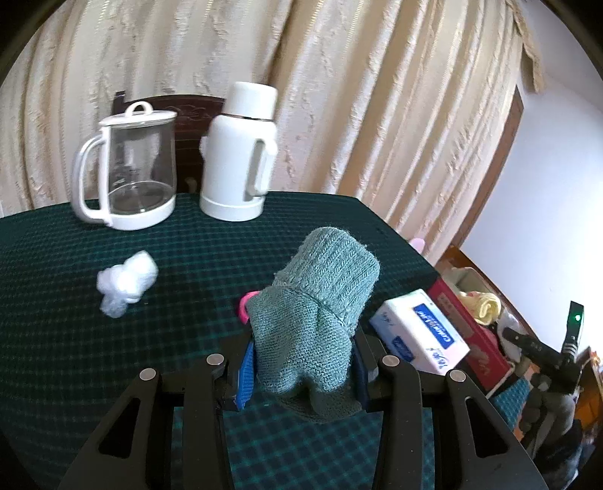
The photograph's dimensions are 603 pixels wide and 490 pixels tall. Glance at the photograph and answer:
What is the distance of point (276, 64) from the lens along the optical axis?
17.61 inches

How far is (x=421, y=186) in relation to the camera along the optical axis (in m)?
0.953

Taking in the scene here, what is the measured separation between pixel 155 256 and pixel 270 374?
0.935ft

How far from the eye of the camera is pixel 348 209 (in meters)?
0.585

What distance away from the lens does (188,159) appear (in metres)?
0.534

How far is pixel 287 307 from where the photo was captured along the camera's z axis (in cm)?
8.8

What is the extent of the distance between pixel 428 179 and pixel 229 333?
1151 mm

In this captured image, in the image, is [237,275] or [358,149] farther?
[358,149]

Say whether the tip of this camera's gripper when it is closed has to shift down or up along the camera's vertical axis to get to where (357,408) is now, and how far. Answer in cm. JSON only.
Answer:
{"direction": "down", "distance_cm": 2.6}

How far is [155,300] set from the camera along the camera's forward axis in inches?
9.07

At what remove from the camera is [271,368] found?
8.0 cm

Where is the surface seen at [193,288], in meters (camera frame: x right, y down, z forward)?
(-0.135, 0.040, 0.264)

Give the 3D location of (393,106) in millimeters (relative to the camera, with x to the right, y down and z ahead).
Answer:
(295, -485, 602)

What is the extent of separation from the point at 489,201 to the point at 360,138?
7.013 feet

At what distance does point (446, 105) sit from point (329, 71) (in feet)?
1.909

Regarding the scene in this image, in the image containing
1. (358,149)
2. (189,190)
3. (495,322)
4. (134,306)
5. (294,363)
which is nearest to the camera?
(294,363)

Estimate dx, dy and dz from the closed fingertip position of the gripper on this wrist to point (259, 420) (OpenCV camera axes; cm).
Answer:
(-3.8, 11.3, 3.8)

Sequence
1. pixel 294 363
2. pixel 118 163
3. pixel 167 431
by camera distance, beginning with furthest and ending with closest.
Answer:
pixel 118 163
pixel 294 363
pixel 167 431

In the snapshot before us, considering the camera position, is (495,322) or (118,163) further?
(495,322)

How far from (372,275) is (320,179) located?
2.251 feet

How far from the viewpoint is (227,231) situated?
0.373 meters

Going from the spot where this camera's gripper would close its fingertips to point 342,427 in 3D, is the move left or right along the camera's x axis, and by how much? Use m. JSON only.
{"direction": "right", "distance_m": 0.039}

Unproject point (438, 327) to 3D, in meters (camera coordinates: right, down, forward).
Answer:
(0.173, 0.091, 0.250)

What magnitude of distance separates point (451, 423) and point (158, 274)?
0.316 m

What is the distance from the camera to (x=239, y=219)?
1.320 ft

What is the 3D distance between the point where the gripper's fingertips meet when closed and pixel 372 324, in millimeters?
193

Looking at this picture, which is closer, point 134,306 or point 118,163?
point 134,306
